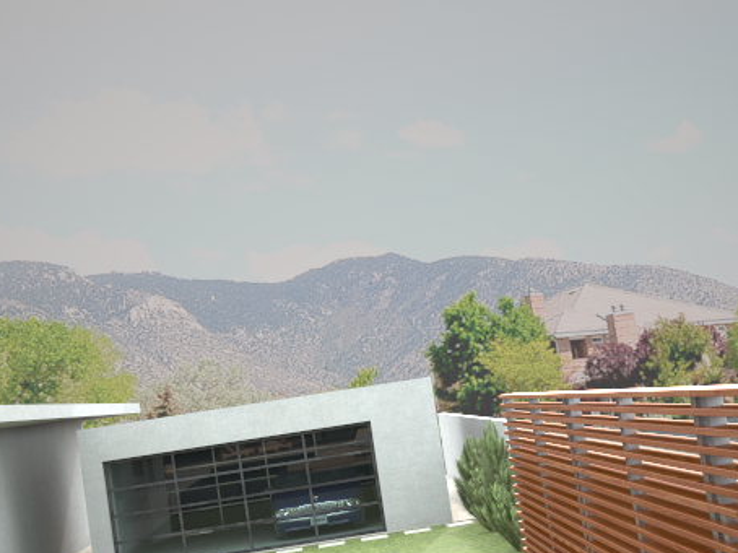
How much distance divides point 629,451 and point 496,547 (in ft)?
46.5

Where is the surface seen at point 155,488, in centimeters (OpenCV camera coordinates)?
(-406, 403, 2730)

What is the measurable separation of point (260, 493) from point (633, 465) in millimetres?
19734

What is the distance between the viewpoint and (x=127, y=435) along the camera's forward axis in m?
27.2

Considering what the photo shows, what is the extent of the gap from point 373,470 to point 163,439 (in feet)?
13.2

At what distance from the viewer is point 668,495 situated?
282 inches

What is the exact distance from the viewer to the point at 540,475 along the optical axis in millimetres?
11965

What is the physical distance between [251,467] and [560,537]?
55.0ft

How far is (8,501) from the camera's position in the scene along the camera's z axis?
1081 inches

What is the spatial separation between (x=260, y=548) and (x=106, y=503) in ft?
9.95

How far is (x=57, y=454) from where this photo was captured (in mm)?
32930

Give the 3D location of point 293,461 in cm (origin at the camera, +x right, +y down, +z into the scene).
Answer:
(-144, 352, 2741)

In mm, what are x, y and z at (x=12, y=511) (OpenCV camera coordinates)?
(-6846, 4508, 27606)

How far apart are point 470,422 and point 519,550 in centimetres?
1069

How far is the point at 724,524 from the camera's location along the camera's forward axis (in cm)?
630

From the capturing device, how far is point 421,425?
2738 cm

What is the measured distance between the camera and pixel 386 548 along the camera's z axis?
79.6 feet

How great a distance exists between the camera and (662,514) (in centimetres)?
779
